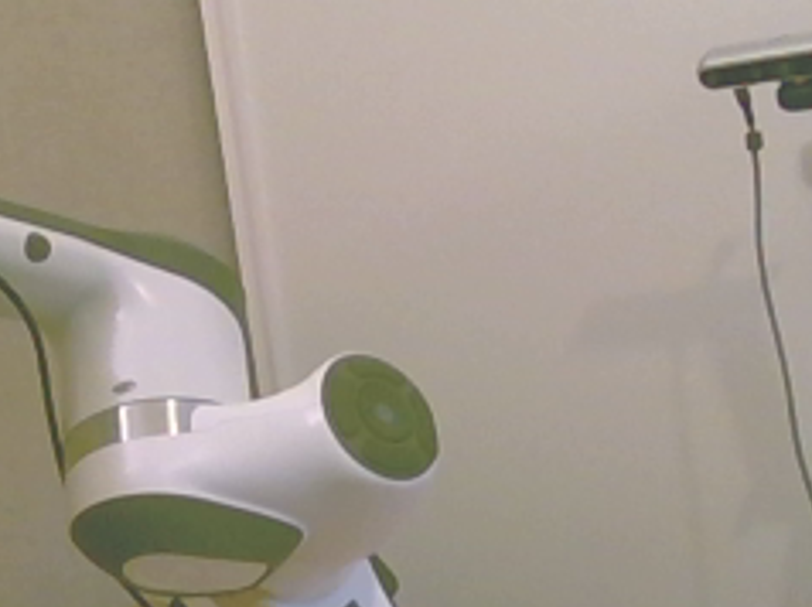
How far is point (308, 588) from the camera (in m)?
0.711
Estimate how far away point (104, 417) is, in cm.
62.8
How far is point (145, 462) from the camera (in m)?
0.612
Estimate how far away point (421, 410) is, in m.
0.650
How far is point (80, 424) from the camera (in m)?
0.637
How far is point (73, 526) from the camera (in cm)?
62.8
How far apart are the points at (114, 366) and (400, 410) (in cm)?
13.9
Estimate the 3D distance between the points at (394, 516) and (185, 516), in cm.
10.4
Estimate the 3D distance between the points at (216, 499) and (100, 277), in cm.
12.5
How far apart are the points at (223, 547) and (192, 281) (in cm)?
13.8
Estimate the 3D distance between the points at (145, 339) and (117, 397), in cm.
3.3
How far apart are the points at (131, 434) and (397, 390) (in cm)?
12.9
